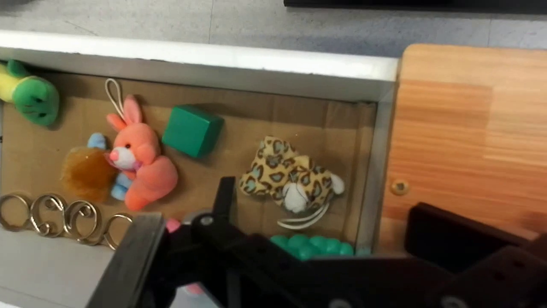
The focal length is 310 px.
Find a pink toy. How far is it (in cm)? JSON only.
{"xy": [147, 167], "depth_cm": 24.3}
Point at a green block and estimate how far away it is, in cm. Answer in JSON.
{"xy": [194, 126], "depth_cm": 23.1}
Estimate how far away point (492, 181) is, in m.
0.125
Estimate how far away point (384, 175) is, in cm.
14.0
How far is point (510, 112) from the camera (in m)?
0.123
